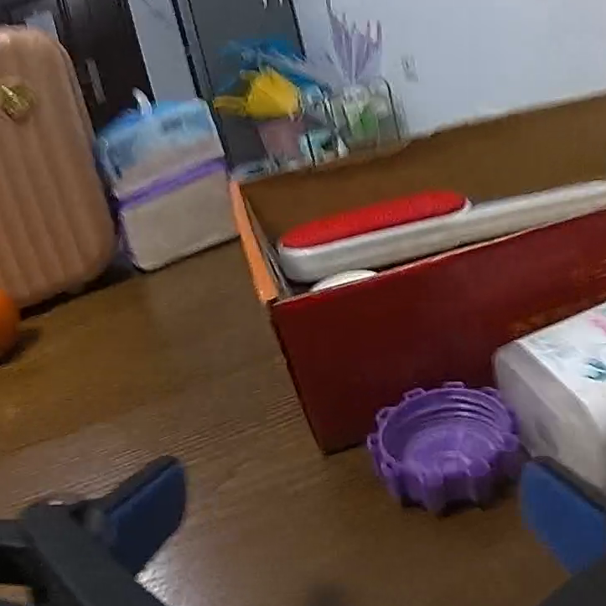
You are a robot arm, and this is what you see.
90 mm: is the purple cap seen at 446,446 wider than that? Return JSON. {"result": false}
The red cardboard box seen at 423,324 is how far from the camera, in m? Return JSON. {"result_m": 0.241}
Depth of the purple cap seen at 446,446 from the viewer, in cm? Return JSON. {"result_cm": 21.9}
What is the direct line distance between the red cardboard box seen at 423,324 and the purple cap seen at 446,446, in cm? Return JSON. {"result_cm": 4.9}
